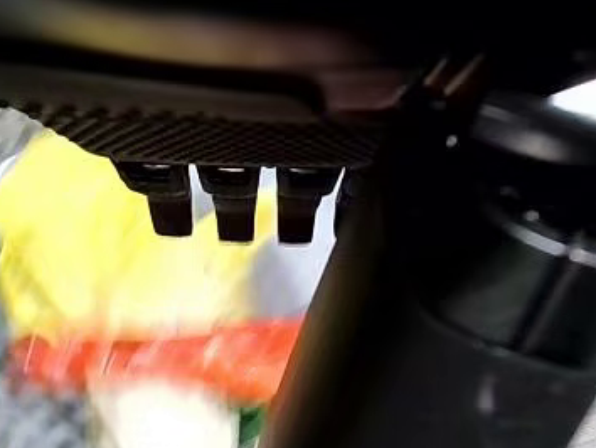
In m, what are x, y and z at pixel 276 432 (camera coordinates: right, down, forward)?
(-0.003, 0.030, 0.070)

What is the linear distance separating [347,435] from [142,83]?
0.05 metres

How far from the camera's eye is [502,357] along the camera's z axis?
5.0cm

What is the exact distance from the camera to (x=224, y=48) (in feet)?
0.18

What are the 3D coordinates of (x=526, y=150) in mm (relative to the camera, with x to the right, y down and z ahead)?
(24, -8, 56)

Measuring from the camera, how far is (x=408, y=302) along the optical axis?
5.1 centimetres

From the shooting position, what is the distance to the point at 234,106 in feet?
0.21

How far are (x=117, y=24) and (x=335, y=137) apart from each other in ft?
0.10

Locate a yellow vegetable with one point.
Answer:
(81,255)

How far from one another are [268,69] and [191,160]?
4.0 cm

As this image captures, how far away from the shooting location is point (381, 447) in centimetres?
5.8

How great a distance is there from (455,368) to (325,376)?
0.053ft

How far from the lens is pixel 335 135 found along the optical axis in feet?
0.24

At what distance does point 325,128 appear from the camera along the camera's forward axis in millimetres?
70

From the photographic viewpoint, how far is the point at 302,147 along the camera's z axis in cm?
7.9
